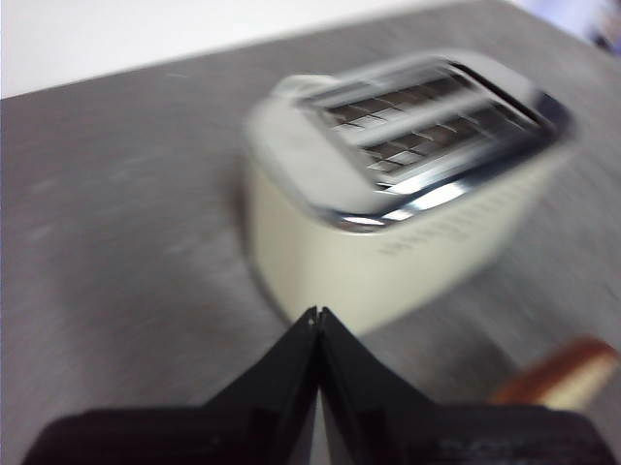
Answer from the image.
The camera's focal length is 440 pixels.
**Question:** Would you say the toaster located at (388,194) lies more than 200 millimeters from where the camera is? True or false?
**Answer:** True

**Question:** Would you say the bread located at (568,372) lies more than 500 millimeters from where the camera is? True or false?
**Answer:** False

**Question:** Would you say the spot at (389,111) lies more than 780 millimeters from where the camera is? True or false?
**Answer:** False

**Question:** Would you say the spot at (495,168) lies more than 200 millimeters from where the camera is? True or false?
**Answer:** True

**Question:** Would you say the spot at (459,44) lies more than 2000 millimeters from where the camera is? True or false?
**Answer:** False

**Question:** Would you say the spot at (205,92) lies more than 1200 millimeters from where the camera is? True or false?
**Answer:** False

